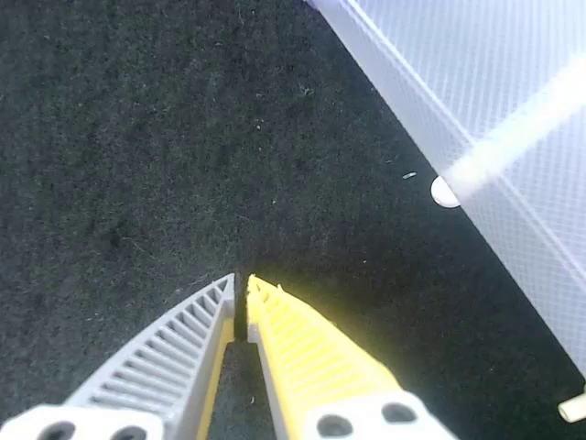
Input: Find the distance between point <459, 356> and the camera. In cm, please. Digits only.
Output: 13.3
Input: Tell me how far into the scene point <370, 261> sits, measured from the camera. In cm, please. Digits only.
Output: 13.5
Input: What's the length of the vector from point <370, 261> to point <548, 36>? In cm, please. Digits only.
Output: 9.1
